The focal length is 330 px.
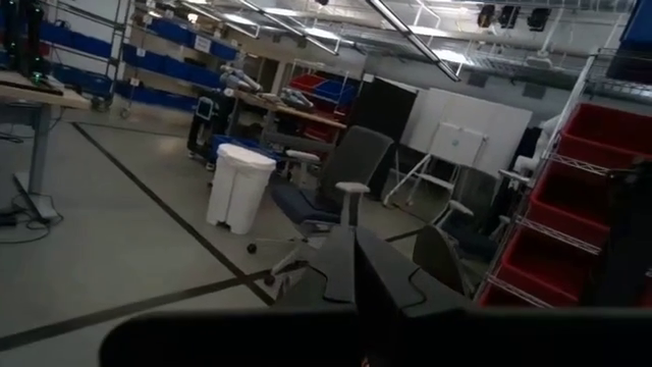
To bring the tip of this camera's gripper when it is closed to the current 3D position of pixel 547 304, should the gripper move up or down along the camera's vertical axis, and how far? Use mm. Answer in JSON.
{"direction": "down", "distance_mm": 488}

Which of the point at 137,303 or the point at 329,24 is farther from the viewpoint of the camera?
the point at 329,24

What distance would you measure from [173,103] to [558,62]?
5.232m

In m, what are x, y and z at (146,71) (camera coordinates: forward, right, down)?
(4.909, -2.731, -1.717)

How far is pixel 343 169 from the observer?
2.213 meters

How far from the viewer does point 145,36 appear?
4.786 m

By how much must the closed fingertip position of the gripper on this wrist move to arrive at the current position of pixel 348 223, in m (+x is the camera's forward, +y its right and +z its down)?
(1.946, 0.119, 0.214)

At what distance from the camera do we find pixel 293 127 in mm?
4100

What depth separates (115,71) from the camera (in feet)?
15.600

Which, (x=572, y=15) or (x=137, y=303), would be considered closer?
(x=137, y=303)

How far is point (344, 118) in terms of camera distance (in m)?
4.756

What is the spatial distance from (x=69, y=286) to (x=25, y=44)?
1.425 meters

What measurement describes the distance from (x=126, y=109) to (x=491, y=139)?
5.150 m

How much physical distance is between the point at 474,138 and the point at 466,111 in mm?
375

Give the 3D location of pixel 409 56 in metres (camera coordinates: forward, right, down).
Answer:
(5.159, 1.271, -2.036)

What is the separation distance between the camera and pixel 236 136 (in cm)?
370.5

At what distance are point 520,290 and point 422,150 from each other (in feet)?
10.867

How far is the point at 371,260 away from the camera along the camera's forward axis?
8.1 centimetres

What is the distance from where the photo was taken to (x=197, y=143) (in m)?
3.983

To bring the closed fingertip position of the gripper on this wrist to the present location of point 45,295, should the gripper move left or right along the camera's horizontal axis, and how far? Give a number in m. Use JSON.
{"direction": "left", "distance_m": 1.246}

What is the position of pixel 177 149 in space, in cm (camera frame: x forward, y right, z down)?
(420.1, -192.2, -47.2)

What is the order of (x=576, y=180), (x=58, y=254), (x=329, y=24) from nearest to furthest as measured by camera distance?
(x=576, y=180), (x=58, y=254), (x=329, y=24)

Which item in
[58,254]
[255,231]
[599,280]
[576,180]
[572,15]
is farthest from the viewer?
[572,15]

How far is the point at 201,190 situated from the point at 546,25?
3.954 m

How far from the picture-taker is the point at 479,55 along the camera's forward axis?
171.07 inches

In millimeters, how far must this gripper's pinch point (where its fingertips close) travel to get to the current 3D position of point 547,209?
1644
